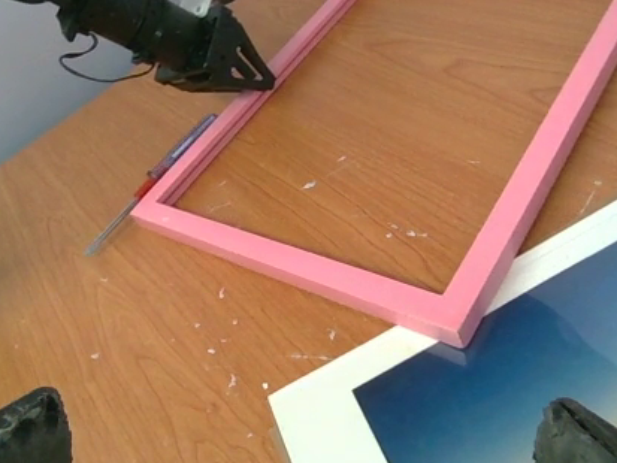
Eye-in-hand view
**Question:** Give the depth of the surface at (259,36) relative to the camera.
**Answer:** 72.9cm.

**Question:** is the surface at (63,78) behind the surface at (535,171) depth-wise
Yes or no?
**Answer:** Yes.

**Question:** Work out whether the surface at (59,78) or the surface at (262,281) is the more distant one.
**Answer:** The surface at (59,78).

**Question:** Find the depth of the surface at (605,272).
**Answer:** 35.0cm.

